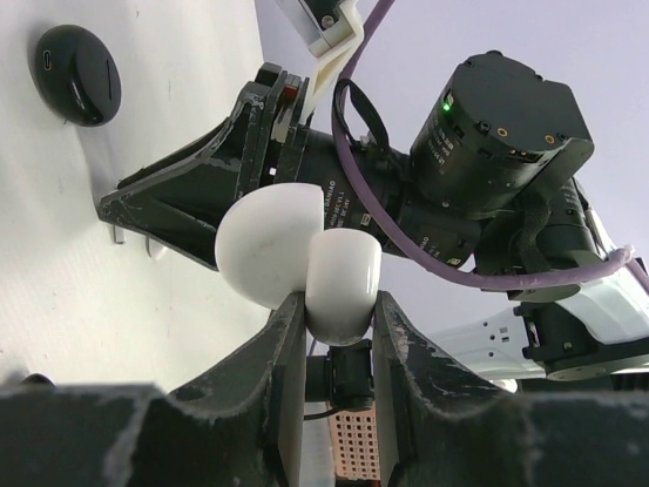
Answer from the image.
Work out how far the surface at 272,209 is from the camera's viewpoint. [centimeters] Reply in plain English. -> The surface at 272,209 sits about 12.8 centimetres away.
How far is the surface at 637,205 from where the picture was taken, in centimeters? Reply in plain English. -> About 79.2 centimetres from the camera.
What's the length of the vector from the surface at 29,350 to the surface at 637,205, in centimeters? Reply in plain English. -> 91.7 centimetres
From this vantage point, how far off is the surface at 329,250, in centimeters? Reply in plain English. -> Around 12.4 centimetres.
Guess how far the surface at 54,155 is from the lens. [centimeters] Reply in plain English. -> It's roughly 23.0 centimetres from the lens.
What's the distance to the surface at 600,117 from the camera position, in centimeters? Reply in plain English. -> Somewhere near 73.7 centimetres.
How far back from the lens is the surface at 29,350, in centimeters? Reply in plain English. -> That's 20.6 centimetres.
